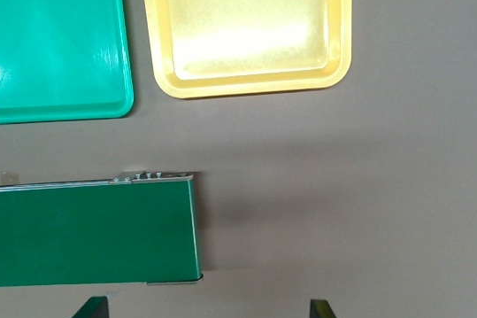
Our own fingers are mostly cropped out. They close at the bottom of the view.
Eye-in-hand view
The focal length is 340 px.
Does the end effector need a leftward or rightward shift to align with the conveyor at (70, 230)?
left

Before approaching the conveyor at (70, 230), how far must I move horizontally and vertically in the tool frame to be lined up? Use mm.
221 left, 45 down

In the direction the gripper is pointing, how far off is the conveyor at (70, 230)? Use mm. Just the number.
320

